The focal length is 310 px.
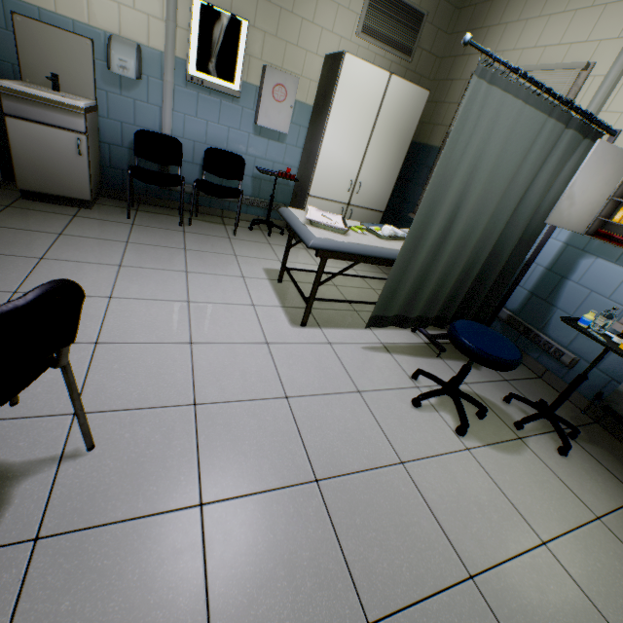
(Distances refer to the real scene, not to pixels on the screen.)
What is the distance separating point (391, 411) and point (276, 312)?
1.18 meters

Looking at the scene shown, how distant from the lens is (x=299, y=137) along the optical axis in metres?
4.11

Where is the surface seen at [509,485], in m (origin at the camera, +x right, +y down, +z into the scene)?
(1.09, 0.95, 1.71)

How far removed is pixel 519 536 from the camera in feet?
4.80

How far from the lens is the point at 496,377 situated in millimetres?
2664

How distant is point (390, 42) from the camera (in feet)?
12.6

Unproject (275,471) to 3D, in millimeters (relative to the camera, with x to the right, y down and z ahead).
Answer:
(-161, 723, 1407)

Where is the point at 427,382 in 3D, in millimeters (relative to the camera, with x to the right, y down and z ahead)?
(868, 527, 2324)

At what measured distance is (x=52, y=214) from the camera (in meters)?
2.97

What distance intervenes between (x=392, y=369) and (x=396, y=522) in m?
1.12

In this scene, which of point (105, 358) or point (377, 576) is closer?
point (377, 576)

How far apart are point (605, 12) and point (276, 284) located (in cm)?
355

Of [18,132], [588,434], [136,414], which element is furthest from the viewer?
[18,132]

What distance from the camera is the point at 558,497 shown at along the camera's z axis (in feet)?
5.66

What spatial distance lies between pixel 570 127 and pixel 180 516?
10.1 ft

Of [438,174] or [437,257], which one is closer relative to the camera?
[438,174]

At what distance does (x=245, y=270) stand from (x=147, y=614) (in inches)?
100

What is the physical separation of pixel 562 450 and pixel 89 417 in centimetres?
272

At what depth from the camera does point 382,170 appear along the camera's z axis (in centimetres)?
412

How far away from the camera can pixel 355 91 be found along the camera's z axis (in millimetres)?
3496

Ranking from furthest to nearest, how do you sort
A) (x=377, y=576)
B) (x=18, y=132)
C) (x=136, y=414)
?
(x=18, y=132) > (x=136, y=414) > (x=377, y=576)

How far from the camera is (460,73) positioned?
3834 millimetres

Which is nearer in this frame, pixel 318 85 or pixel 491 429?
pixel 491 429
